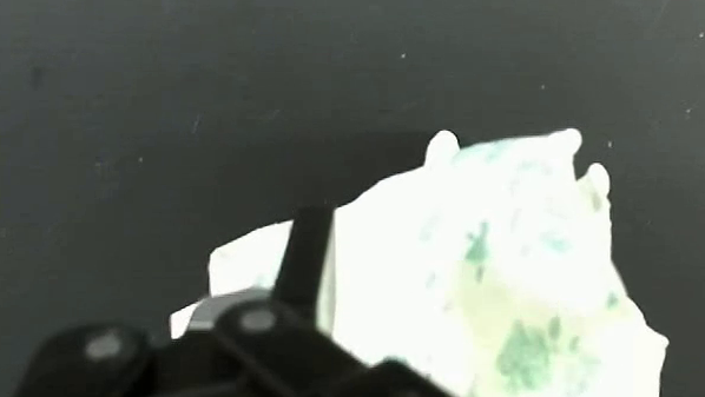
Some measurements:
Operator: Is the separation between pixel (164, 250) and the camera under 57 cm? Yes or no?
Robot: Yes.
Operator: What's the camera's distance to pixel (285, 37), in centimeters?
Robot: ~35.0 cm.
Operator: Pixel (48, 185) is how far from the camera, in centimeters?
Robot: ~38.7 cm.
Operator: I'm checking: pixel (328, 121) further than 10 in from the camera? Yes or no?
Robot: Yes.
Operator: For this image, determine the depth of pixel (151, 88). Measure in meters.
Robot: ~0.364 m.
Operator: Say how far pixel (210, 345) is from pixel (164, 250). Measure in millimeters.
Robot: ~288 mm.
